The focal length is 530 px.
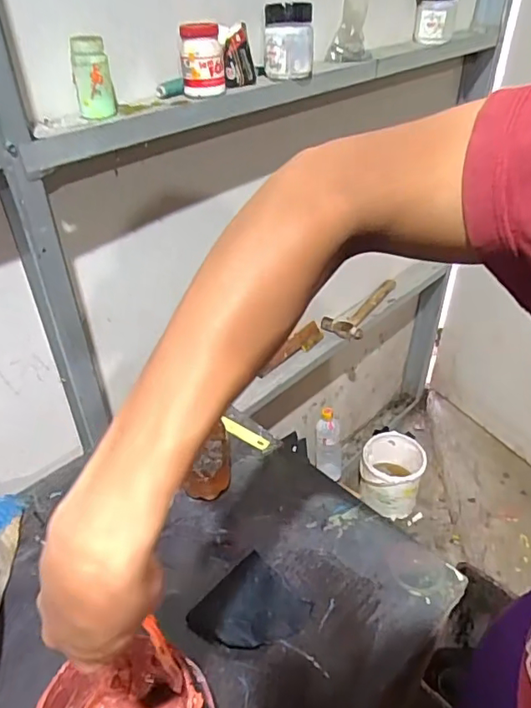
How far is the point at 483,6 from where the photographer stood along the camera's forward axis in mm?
1137

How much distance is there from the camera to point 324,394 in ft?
5.217

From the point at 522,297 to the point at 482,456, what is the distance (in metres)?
1.558

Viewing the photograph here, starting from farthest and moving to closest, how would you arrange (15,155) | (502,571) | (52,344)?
(502,571)
(52,344)
(15,155)

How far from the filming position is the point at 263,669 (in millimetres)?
567

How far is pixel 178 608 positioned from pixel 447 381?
1.402 metres

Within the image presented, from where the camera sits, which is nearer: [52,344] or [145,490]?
[145,490]

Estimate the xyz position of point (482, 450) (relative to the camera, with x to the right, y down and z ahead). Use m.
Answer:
(0.701, 0.311, 1.719)

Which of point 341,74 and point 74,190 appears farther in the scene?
point 341,74

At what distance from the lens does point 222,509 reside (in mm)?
731

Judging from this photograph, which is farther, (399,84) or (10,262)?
(399,84)

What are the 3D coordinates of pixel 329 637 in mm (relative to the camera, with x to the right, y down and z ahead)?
(72, 318, 593)

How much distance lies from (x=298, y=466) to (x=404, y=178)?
57.3cm

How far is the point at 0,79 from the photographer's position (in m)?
0.574

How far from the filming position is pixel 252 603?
0.614 meters

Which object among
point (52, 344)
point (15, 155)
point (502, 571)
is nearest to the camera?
point (15, 155)

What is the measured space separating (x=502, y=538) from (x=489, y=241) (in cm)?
143.8

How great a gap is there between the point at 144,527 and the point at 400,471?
1.513 metres

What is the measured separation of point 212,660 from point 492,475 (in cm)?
128.0

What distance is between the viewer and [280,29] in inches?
31.36

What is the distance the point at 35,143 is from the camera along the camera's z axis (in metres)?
0.615

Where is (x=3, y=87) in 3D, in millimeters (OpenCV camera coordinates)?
(-282, -287, 578)

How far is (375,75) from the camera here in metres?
0.973
